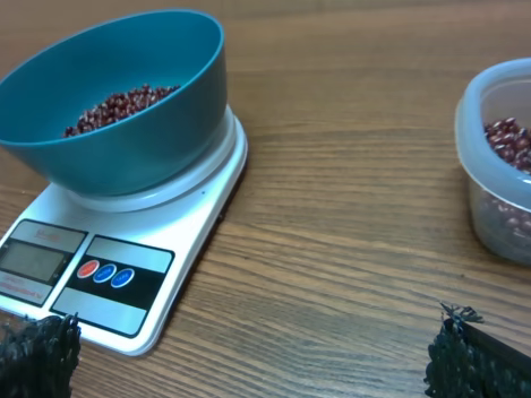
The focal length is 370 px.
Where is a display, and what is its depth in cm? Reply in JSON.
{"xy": [30, 260], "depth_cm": 25.3}
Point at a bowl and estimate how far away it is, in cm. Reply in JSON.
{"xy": [157, 49], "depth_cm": 31.2}
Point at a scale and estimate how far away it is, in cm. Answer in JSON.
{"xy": [93, 258], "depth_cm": 24.2}
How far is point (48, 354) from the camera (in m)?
0.081
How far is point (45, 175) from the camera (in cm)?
22.2
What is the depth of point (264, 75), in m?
0.408
